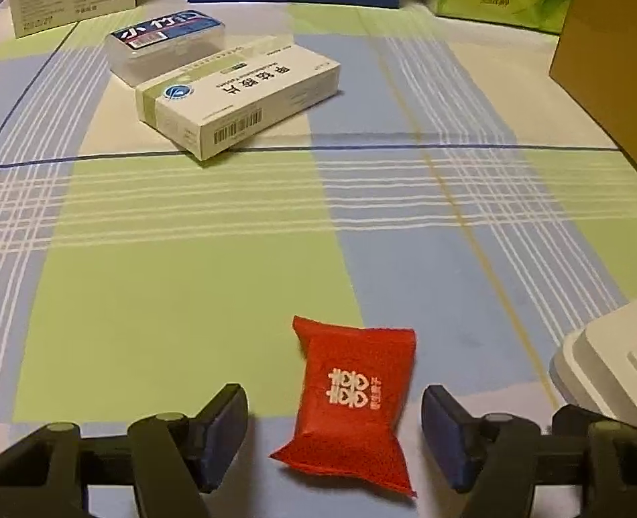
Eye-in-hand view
Order point (558, 56) and point (615, 1) by distance to the camera: which is closest? Answer: point (615, 1)
Range to point (430, 249), in inches? Answer: 9.6
Is point (463, 427) or is point (447, 163) the farther one from the camera? Answer: point (447, 163)
How distant is point (430, 249) from point (558, 56), in inches? Answer: 11.2
quick q: point (418, 31) under 40 in from the cam? True or false? Answer: True
Estimate how far from the lens point (562, 87) is. Report lengths in inches. Answer: 15.6
